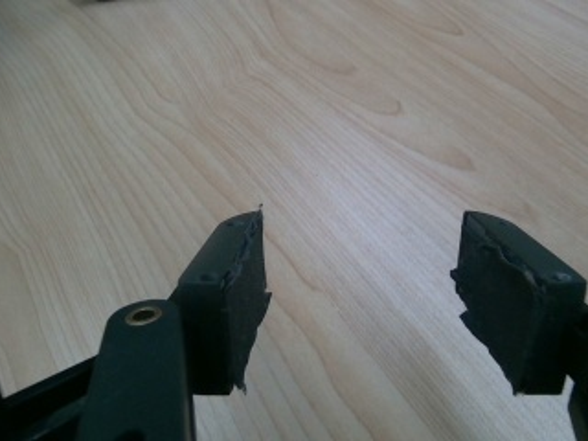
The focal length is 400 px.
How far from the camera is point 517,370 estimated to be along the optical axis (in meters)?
0.071

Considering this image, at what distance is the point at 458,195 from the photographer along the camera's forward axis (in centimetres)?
18.0

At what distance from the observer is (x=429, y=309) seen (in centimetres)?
16.2

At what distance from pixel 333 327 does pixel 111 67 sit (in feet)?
0.798

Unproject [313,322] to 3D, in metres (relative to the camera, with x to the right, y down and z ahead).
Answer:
(0.009, 0.044, 0.173)

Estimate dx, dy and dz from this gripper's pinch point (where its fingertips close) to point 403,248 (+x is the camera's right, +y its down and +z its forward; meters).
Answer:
(0.030, 0.006, 0.066)

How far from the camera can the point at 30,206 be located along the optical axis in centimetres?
25.0

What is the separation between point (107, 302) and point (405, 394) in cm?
14.8

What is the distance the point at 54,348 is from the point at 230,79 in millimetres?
176

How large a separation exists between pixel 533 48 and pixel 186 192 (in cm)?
20.5

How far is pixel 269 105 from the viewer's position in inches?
9.29

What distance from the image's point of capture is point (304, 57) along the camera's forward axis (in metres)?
0.246

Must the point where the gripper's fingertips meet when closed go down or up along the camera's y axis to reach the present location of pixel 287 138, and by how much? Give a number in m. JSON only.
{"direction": "up", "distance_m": 0.052}

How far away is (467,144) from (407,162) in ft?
0.102

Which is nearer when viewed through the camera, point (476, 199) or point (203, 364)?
point (203, 364)

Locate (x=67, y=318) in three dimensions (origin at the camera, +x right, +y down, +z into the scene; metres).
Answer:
(-0.112, 0.049, 0.208)

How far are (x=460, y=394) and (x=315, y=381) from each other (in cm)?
5.7

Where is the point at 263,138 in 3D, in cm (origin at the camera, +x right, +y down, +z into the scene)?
(-1.6, -4.6, 22.6)

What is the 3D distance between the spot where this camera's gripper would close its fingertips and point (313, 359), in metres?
0.077

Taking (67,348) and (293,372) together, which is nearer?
(293,372)

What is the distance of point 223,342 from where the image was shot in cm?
7.0

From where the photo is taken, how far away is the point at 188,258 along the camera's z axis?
20.5 cm

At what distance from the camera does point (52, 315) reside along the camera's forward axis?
8.34 inches

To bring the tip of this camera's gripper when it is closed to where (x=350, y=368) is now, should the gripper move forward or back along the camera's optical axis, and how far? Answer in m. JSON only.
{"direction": "forward", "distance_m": 0.050}

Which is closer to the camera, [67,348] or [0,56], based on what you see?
[67,348]

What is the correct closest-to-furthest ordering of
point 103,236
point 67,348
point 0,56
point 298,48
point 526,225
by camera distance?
point 526,225, point 67,348, point 103,236, point 298,48, point 0,56

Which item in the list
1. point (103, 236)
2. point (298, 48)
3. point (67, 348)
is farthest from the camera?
point (298, 48)
